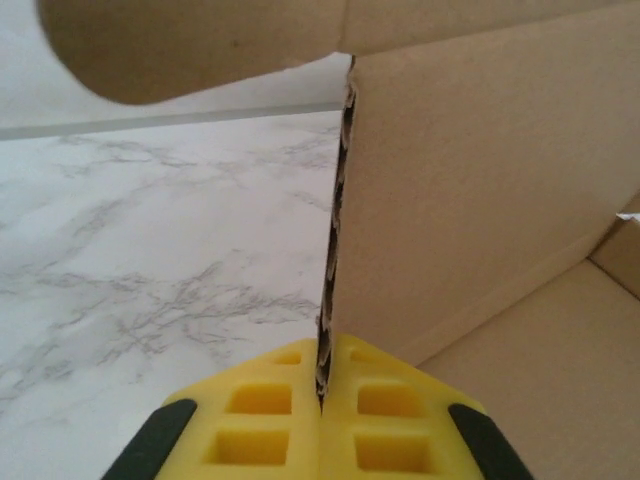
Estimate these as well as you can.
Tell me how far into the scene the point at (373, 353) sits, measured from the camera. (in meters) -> The point at (373, 353) sits about 0.083 m away.
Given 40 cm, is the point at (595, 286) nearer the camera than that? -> yes
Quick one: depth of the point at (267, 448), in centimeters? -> Roughly 6.0 cm.
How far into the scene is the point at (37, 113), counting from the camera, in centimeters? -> About 36.9 cm.
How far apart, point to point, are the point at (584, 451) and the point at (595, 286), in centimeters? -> ~12.8 cm
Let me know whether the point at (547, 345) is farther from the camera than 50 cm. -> no
